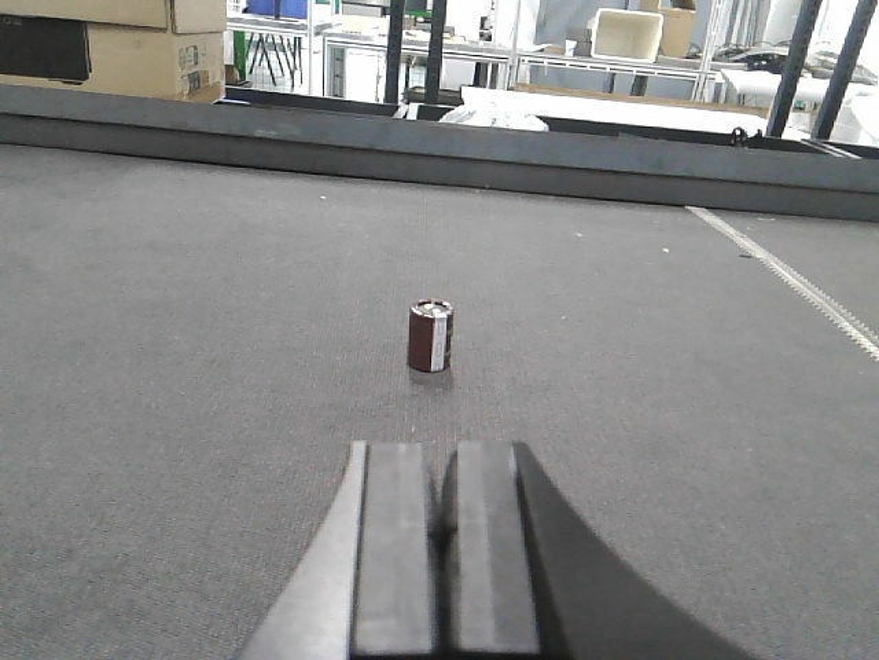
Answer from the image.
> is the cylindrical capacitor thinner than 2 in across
Yep
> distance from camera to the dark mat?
18.5 in
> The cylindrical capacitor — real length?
1.9 in
